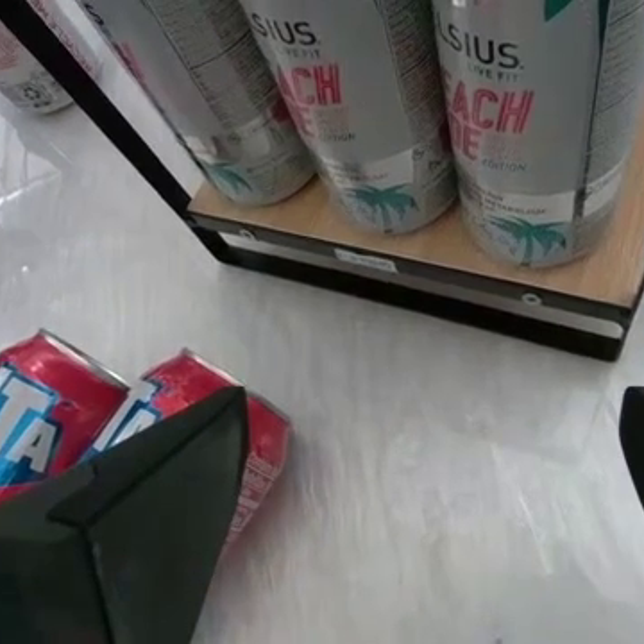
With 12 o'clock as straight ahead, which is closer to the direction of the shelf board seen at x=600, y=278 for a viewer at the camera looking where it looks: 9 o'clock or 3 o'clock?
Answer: 3 o'clock
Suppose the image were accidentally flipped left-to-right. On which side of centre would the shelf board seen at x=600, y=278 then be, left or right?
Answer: left
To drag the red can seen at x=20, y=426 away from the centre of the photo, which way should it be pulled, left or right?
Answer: left
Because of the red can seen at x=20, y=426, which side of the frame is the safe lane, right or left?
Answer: right
